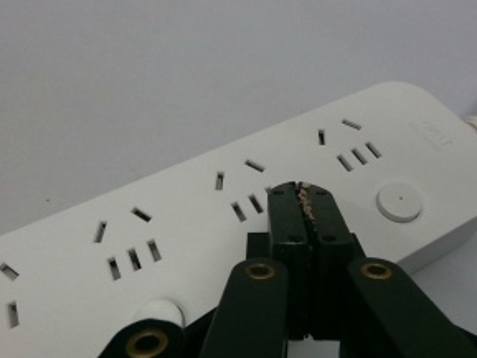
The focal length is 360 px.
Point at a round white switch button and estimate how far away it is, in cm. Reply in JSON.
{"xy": [398, 197], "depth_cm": 11.6}
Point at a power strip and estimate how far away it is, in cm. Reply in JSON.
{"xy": [28, 299], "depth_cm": 10.1}
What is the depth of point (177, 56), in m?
0.203
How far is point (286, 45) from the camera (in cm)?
20.8
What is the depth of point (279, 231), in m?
0.081
